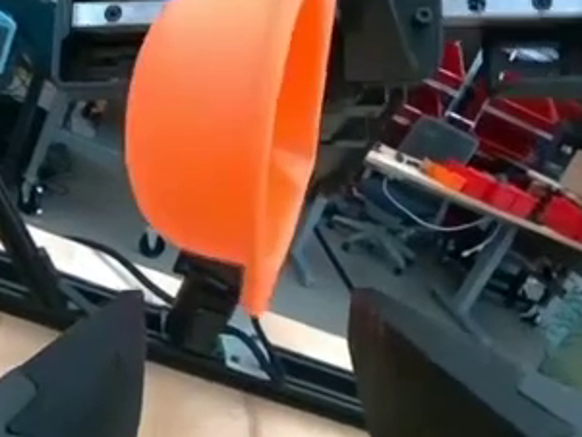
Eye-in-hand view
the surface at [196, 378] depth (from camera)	58.1 cm
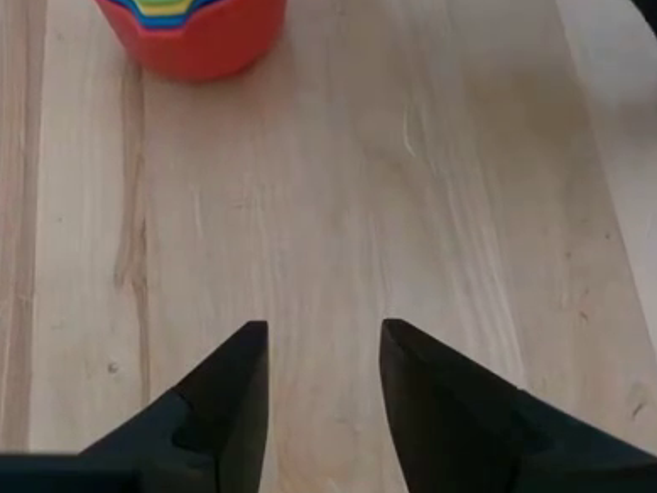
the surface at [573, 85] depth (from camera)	23.9 cm
